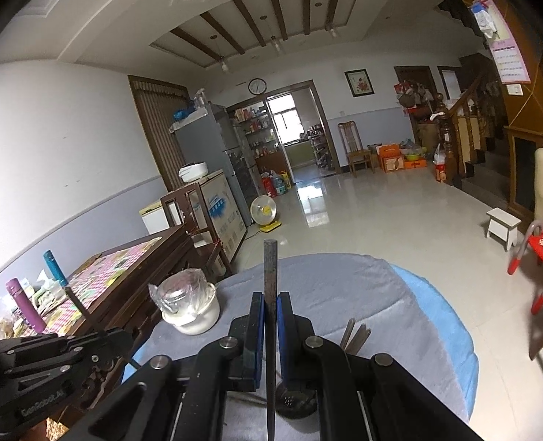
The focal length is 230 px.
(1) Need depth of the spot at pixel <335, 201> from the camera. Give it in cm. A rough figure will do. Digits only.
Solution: 299
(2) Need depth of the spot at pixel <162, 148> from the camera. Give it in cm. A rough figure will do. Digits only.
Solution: 249
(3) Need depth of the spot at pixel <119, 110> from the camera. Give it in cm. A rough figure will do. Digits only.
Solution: 181
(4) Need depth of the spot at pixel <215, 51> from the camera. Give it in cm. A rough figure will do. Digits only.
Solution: 273
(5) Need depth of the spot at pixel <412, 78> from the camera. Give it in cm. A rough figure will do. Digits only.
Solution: 328
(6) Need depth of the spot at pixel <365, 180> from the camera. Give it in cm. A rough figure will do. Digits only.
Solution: 348
